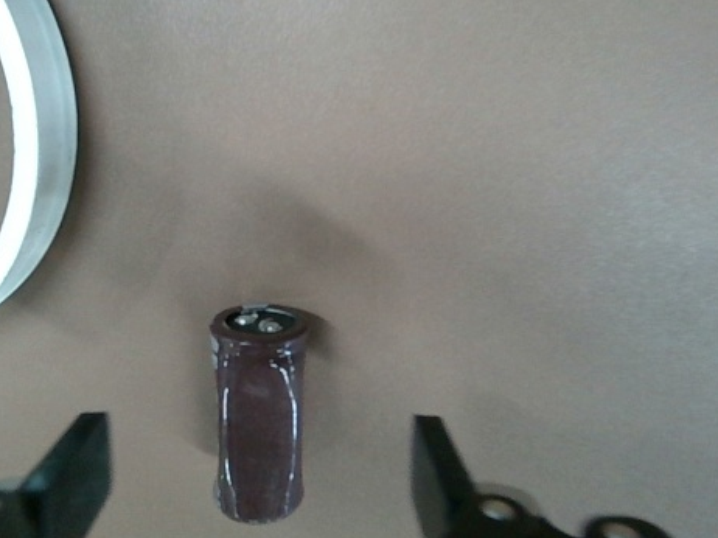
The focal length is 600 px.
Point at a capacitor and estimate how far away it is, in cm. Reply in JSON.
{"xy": [258, 338], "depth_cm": 17.4}
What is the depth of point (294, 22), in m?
0.173
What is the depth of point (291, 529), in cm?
21.3
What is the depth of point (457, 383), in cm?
19.2
